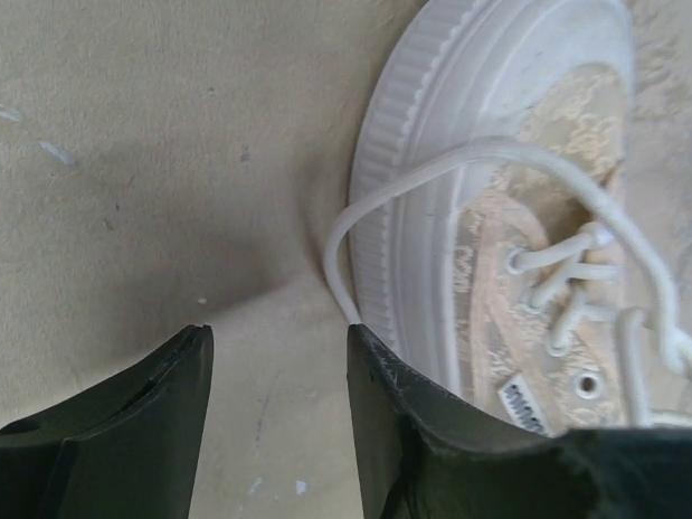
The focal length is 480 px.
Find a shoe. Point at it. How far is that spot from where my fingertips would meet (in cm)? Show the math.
Where the fingertips would meet: at (278, 336), depth ≈ 14.8 cm
Shoe: at (492, 227), depth ≈ 14.4 cm
Ahead = object depth - fingertip depth = 14.4 - 14.8 = -0.4 cm
Right of the fingertips ≈ 6.5 cm
Down from the fingertips ≈ -3.3 cm
Straight-line distance = √(ahead² + right² + down²) = √((-0.4)² + 6.5² + (-3.3)²) = 7.3 cm
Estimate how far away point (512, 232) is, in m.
0.147
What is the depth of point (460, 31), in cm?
13.7
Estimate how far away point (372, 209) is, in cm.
15.9
